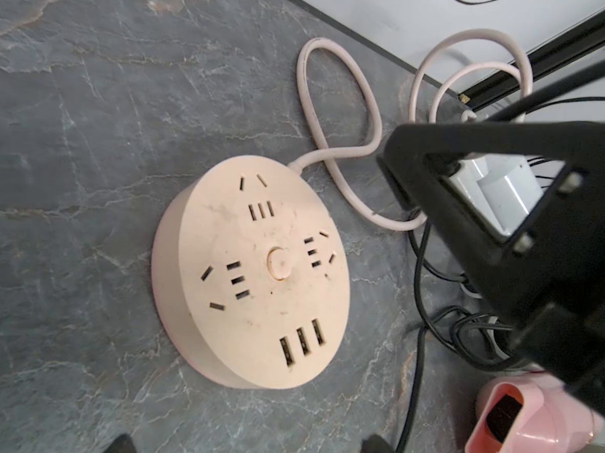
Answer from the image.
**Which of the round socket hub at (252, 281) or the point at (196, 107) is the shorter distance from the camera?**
The round socket hub at (252, 281) is the nearer one.

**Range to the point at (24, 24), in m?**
The point at (24, 24) sits about 0.139 metres away.

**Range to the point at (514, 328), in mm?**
The depth is 131 millimetres.

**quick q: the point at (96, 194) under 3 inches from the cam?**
No.

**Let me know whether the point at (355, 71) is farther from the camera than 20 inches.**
No.

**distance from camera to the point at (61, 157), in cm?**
That's 13.6 centimetres.

